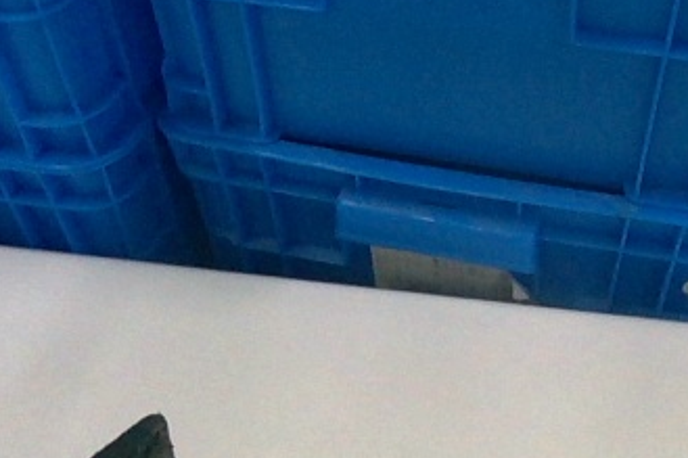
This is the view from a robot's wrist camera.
The separation between the fingertips and the crate at pixel (582, 15) measures 10.9 inches.
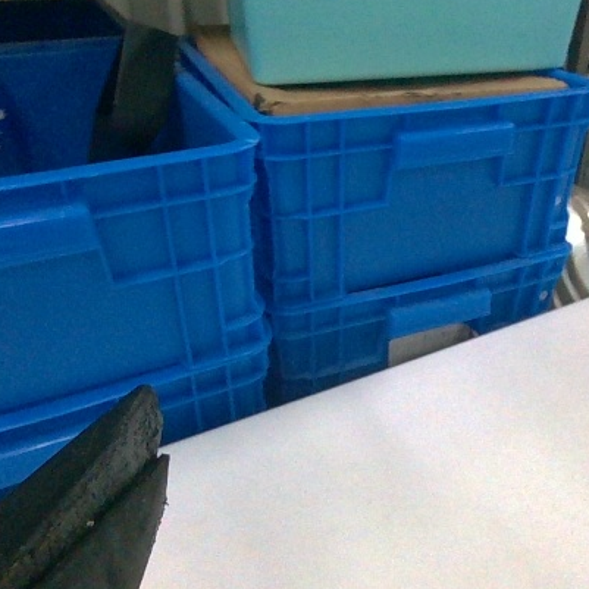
The separation between the fingertips and the turquoise rectangular plastic box at pixel (320, 11) measures 17.3 inches.
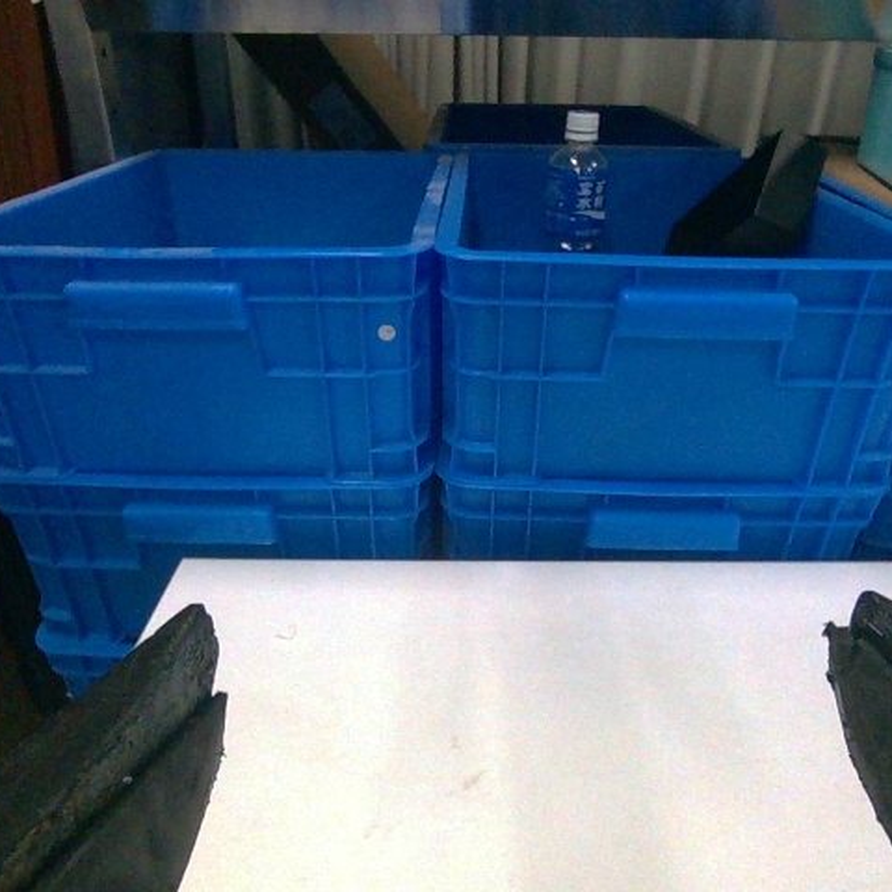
The separation between the fingertips and the crate at pixel (171, 311) measures 15.2 inches.
